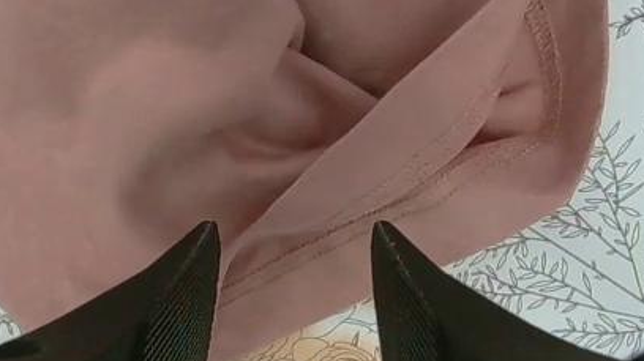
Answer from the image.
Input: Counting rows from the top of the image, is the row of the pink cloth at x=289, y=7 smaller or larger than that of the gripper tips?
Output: The row number is smaller for the pink cloth at x=289, y=7.
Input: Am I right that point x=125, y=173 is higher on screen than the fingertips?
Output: Yes.
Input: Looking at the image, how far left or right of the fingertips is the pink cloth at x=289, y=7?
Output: Something like 1 mm left.
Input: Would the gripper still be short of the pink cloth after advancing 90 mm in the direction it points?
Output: no
